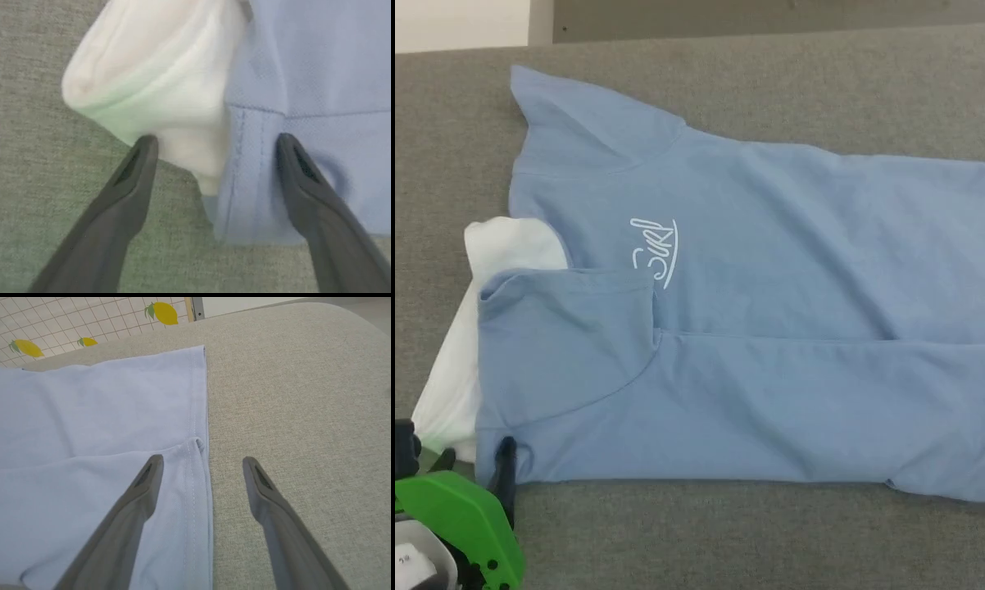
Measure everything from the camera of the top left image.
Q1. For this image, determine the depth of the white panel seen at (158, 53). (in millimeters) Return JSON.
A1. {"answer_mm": 93}

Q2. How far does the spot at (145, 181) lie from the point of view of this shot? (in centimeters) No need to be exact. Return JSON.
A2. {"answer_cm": 9}

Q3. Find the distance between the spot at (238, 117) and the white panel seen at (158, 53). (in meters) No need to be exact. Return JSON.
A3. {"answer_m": 0.03}

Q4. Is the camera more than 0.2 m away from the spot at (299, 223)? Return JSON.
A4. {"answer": false}

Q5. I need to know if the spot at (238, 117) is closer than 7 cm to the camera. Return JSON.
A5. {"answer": false}

